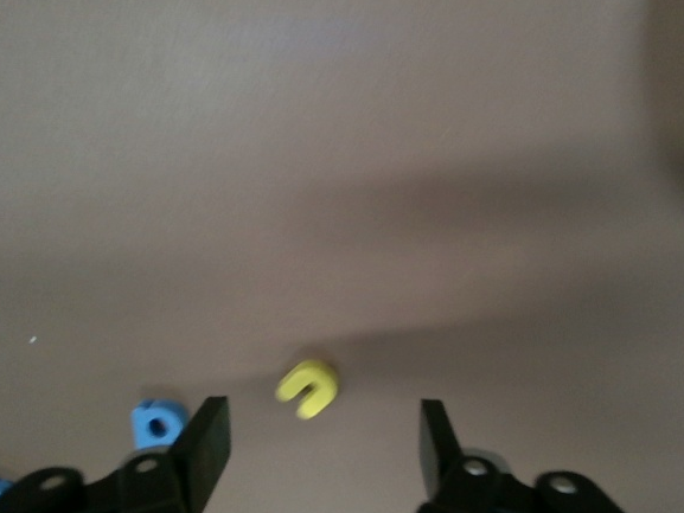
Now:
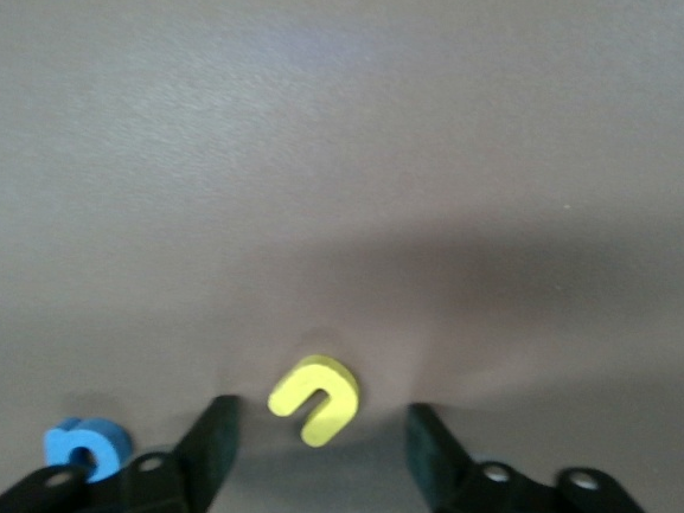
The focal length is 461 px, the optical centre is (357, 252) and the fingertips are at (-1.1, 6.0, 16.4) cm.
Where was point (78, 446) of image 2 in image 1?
[153, 418]
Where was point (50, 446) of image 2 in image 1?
[135, 419]
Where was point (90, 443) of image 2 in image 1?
[161, 417]
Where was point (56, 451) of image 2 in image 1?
[139, 423]
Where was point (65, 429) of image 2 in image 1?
[145, 407]
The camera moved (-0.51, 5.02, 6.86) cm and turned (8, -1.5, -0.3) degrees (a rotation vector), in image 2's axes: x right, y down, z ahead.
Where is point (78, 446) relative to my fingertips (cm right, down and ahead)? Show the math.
Same point in image 1: (153, 418)
Lens distortion: small
With the camera's turn undone = (153, 418) rotated by (-8, 1.5, 0.3) degrees = (154, 491)
Disparity in x = 154 - 78 = 76 px
Pixels from centre = 154 - 357 = -203 px
Depth = (focal length * move right - pixels from centre * move ahead) / disparity = (461 * (-0.51) - (-203) * 6.86) / 76 = (-235.11 - (-1392.58)) / 76 = 1157.47 / 76 = 15.2 cm
Right of the camera ≈ -9.3 cm
Down from the camera ≈ 6.5 cm
From the fingertips = (right, down, depth) - fingertips = (-9.3, 6.5, 15.2) - (-1.1, 6.0, 16.4) = (-8.2, 0.5, -1.2) cm
Between the fingers? no
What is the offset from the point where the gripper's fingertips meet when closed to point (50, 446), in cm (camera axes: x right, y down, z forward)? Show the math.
Same point in image 1: (135, 419)
Lens distortion: small
With the camera's turn undone = (135, 419) rotated by (-8, 1.5, 0.3) degrees = (135, 492)
Disparity in x = 135 - 50 = 85 px
Pixels from centre = 135 - 357 = -222 px
Depth = (focal length * move right - pixels from centre * move ahead) / disparity = (461 * (-0.51) - (-222) * 6.86) / 85 = (-235.11 - (-1522.92)) / 85 = 1287.81 / 85 = 15.2 cm
Right of the camera ≈ -10.3 cm
Down from the camera ≈ 6.4 cm
From the fingertips = (right, down, depth) - fingertips = (-10.3, 6.4, 15.2) - (-1.1, 6.0, 16.4) = (-9.2, 0.4, -1.2) cm
Between the fingers? no
